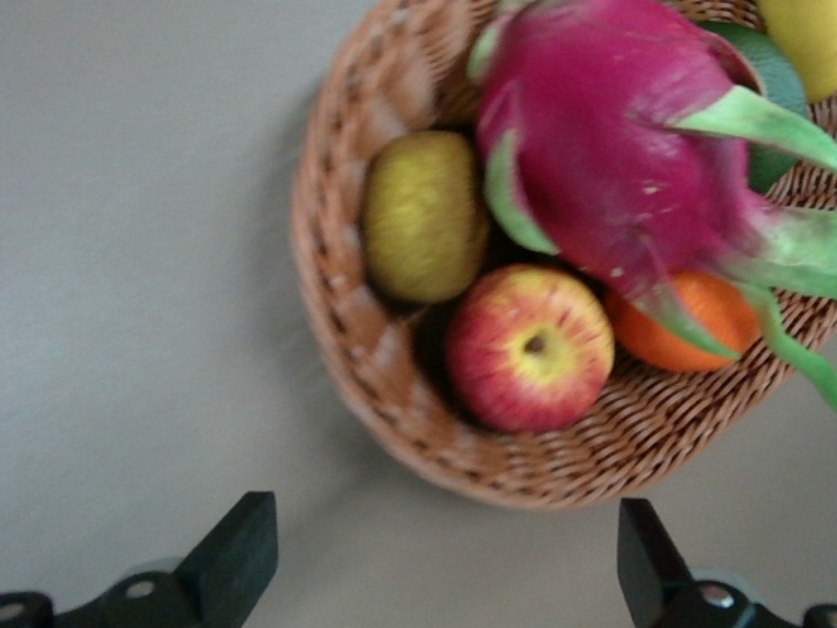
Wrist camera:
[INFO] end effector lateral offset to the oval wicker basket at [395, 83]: left by 2.4 cm
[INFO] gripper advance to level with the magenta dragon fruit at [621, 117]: 4.1 cm
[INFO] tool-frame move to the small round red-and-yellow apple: right by 2.8 cm, up by 4.7 cm, forward by 7.1 cm
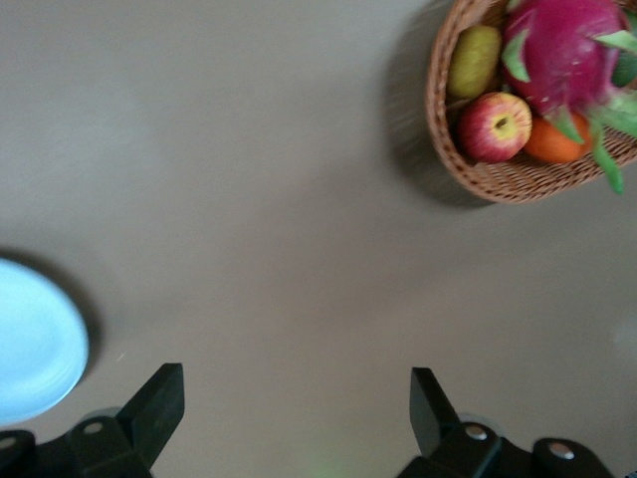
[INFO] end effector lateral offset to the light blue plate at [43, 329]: left by 29.9 cm
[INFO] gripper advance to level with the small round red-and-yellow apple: 23.7 cm
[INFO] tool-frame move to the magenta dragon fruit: right by 22.5 cm, up by 22.3 cm, forward by 19.7 cm
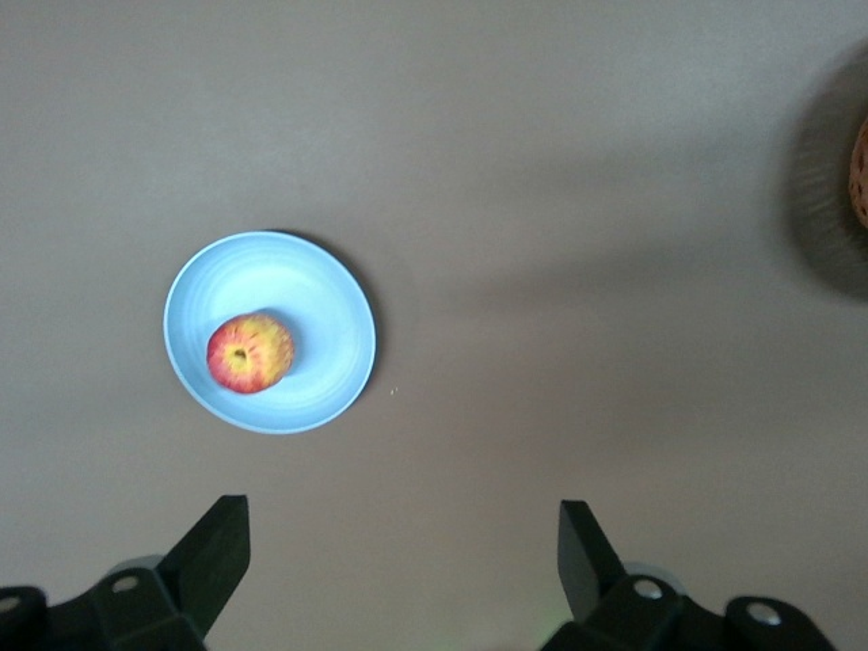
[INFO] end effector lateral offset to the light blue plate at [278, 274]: left by 14.1 cm
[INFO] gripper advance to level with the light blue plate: 34.1 cm
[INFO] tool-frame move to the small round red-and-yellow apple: left by 15.3 cm, up by 2.1 cm, forward by 29.5 cm
